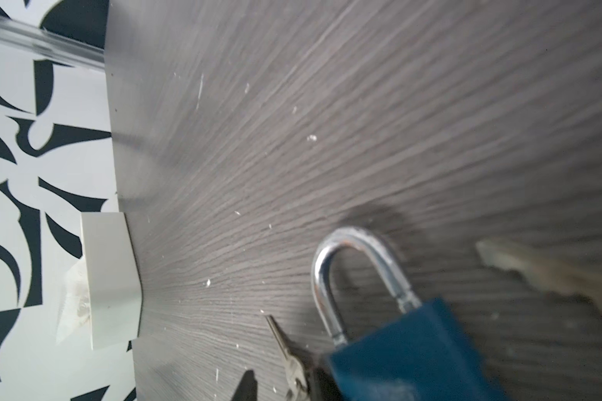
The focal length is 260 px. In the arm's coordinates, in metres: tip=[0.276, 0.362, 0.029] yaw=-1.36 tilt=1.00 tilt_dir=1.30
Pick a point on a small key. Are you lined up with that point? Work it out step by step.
Small key: pixel (284, 352)
Spot straight below the gripper: (304, 372)
Error right in the picture ≈ -0.014 m
Error up in the picture ≈ 0.002 m
Picture right, in the arm's axes = (cos(yaw), sin(yaw)) = (cos(-1.36), sin(-1.36)) = (0.209, -0.978)
Picture up, in the arm's axes = (-sin(yaw), cos(yaw)) = (0.978, 0.209)
Move = error right × picture right + error up × picture up = -0.014 × (0.209, -0.978) + 0.002 × (0.978, 0.209) = (-0.001, 0.014) m
Goal = tip + move = (0.276, 0.362) + (-0.001, 0.014) = (0.275, 0.376) m
Distance to move = √((-0.001)² + 0.014²) = 0.014 m
Lined up (within 0.02 m)? 0.014 < 0.02, so yes
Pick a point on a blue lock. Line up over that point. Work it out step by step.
Blue lock: pixel (412, 381)
Spot straight below the gripper: (304, 372)
Error right in the picture ≈ 0.047 m
Error up in the picture ≈ 0.023 m (measured parallel to the ground, though from here the point appears below the landing spot)
Picture right, in the arm's axes = (cos(yaw), sin(yaw)) = (cos(-1.36), sin(-1.36)) = (0.209, -0.978)
Picture up, in the arm's axes = (-sin(yaw), cos(yaw)) = (0.978, 0.209)
Move = error right × picture right + error up × picture up = 0.047 × (0.209, -0.978) + 0.023 × (0.978, 0.209) = (0.032, -0.041) m
Goal = tip + move = (0.276, 0.362) + (0.032, -0.041) = (0.308, 0.321) m
Distance to move = √(0.032² + (-0.041)²) = 0.052 m
Lined up before moving (within 0.02 m)? 0.052 ≥ 0.02, so no
